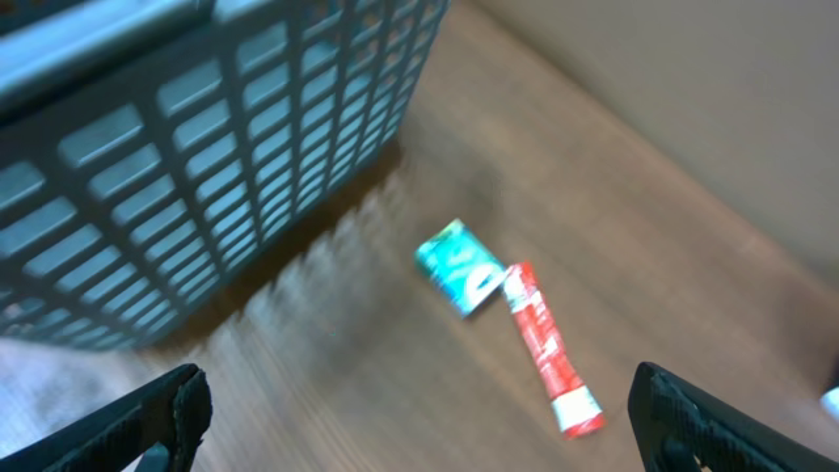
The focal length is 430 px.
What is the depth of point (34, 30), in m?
0.10
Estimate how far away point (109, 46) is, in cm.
11.0
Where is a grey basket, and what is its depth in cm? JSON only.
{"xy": [190, 125], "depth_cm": 17.3}
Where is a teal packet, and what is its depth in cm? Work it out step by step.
Location: (455, 261)
Edges: (435, 236), (487, 297)
Span in pixels = sqrt((487 - 435)**2 + (297 - 236)**2) = 80 px
Real span ~ 7.2 cm
Depth = focal length * real span / span in pixels = 430 * 7.2 / 80 = 38.7 cm
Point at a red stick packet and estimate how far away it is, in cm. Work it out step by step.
Location: (574, 405)
Edges: (507, 269), (587, 433)
Span in pixels = sqrt((587 - 507)**2 + (433 - 269)**2) = 182 px
Real span ~ 15.6 cm
Depth = focal length * real span / span in pixels = 430 * 15.6 / 182 = 36.9 cm
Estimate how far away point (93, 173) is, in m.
0.15
